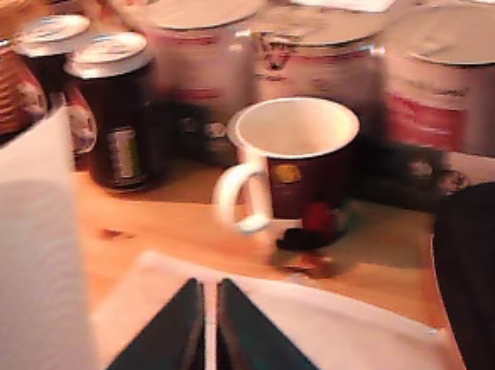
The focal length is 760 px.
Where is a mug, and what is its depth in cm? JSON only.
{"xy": [293, 139], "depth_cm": 54.8}
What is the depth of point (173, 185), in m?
0.61
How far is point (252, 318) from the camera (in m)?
0.11
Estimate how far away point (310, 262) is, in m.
0.51
